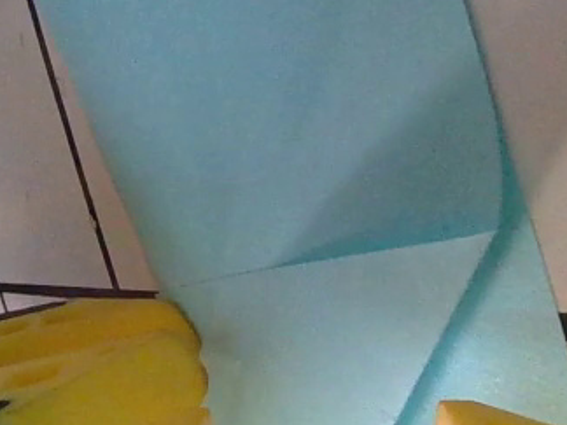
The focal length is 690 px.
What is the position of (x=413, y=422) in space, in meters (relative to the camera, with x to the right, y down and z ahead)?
(0.022, 0.034, 0.114)

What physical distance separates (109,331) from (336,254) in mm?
65

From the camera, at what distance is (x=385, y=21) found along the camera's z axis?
0.094 metres

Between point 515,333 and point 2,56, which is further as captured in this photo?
point 2,56

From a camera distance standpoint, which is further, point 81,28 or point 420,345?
point 81,28

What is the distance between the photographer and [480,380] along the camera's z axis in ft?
0.331

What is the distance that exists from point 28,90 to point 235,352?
97 mm

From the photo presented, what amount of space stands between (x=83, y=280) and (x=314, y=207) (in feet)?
0.349

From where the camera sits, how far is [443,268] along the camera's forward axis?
100 mm

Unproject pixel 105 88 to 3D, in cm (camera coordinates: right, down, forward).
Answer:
(-4.0, -2.8, 15.8)

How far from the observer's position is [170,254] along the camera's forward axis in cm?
15.8

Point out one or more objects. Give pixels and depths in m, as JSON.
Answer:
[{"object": "paper", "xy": [238, 56], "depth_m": 0.120}]

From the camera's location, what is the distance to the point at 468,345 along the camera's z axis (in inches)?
3.97

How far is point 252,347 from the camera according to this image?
144mm

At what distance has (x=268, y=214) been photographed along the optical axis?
0.416 ft

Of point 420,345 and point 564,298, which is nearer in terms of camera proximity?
point 564,298

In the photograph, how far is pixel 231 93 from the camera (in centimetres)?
12.5

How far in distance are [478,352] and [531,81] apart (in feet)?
0.133
